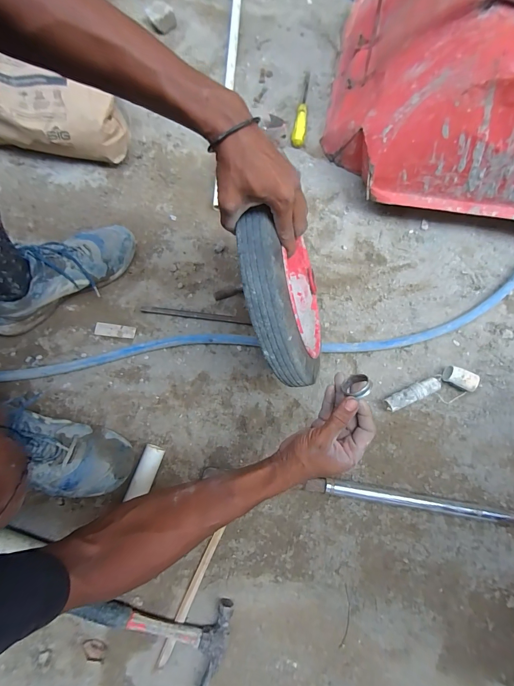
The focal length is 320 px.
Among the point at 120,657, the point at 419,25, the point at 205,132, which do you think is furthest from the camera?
the point at 419,25

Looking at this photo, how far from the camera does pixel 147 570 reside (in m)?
0.335

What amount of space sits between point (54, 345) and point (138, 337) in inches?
5.77

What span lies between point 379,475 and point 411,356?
22.6cm

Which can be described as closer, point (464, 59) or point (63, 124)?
point (464, 59)

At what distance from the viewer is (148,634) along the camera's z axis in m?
0.477

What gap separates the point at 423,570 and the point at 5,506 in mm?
597

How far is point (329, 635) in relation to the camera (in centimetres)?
49.2

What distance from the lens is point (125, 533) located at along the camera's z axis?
1.144 feet

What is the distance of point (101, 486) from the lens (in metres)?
0.490

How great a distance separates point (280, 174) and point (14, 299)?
0.468 metres

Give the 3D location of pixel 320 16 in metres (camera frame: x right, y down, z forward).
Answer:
(0.160, -0.819, 0.786)

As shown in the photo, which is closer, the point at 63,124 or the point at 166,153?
the point at 63,124

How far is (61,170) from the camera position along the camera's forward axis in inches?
26.15

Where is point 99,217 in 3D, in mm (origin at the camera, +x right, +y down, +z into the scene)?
(-319, -255, 649)

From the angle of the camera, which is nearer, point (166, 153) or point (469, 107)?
point (469, 107)

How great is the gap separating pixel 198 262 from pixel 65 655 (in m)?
0.657

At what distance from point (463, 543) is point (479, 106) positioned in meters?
0.712

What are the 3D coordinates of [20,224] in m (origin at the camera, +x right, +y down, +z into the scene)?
(-0.466, -0.234, 0.636)

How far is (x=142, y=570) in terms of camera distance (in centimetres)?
33.3

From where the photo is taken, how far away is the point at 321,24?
78.1cm

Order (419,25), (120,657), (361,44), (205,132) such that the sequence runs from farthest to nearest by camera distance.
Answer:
(361,44) → (419,25) → (120,657) → (205,132)

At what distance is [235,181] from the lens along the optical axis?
0.316m
